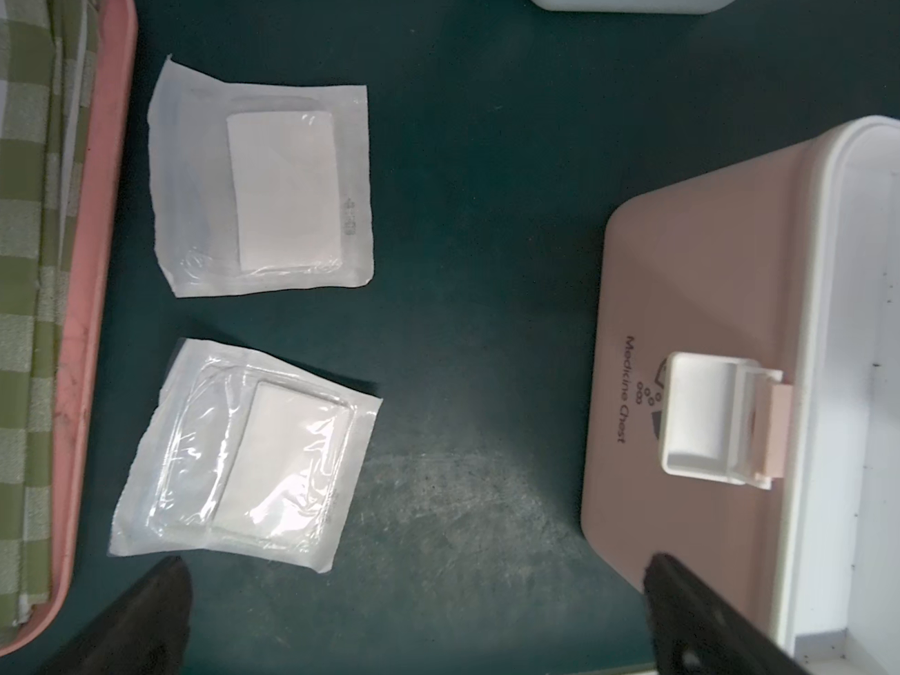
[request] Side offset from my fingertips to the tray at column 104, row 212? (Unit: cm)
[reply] 14.3 cm left
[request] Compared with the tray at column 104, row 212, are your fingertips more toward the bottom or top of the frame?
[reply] bottom
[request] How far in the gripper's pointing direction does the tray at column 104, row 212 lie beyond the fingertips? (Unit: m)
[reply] 0.150 m
